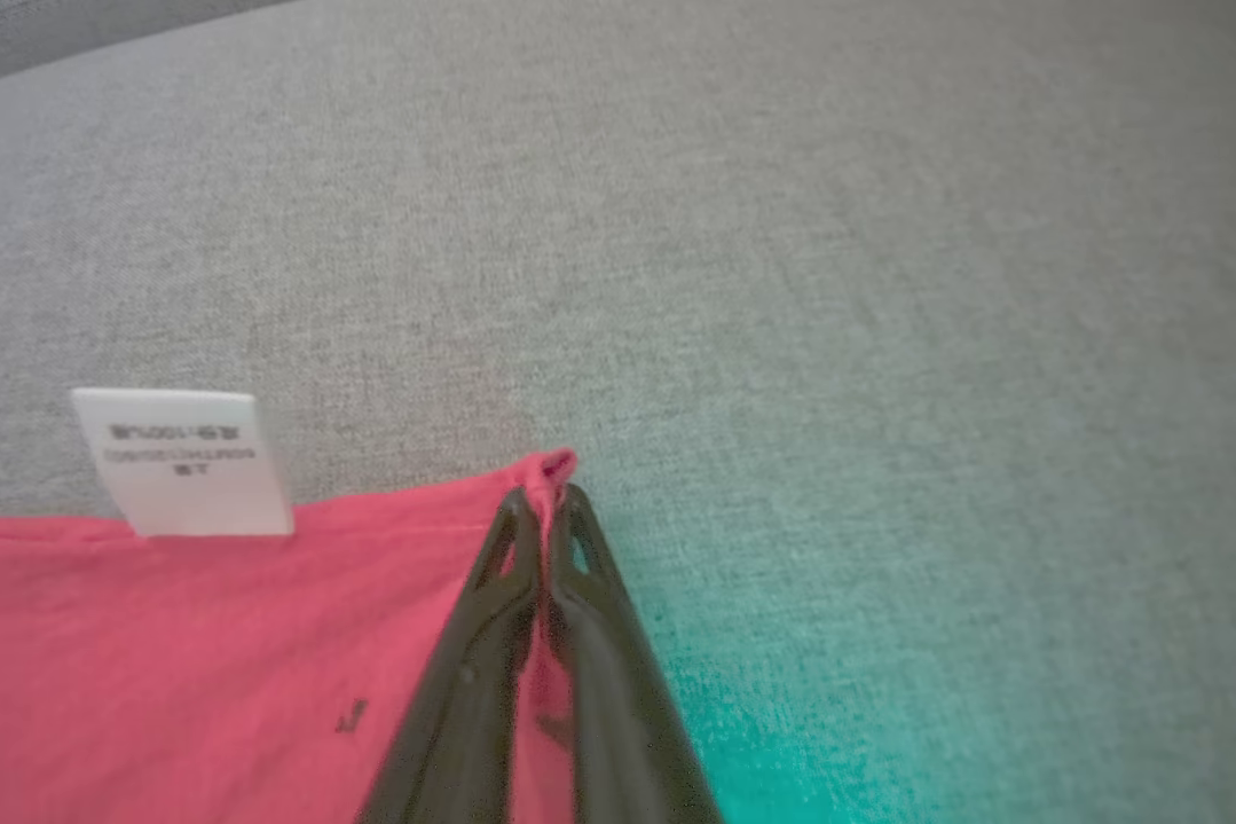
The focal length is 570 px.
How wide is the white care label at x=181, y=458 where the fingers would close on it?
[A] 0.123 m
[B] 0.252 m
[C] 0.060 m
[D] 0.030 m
[D]
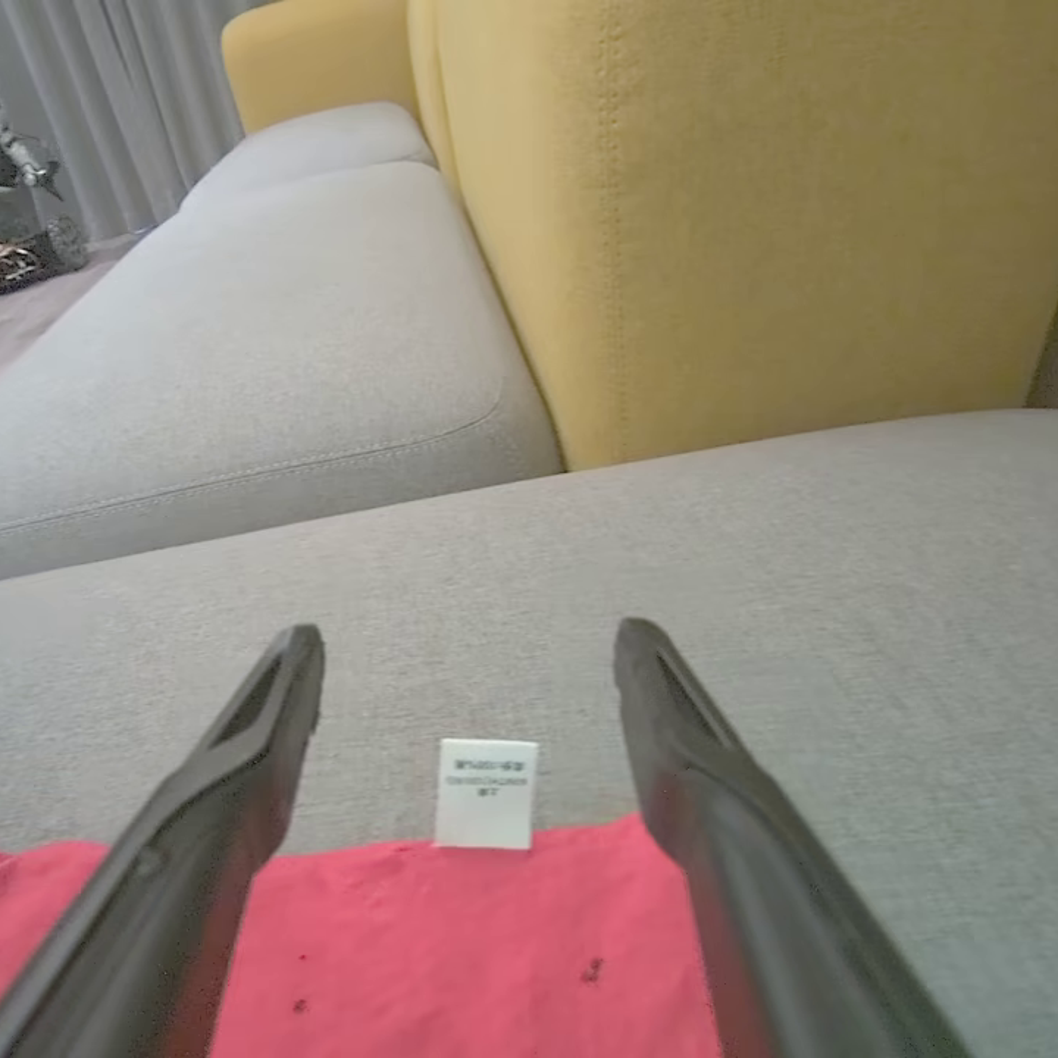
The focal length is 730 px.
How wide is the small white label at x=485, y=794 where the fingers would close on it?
0.028 m.
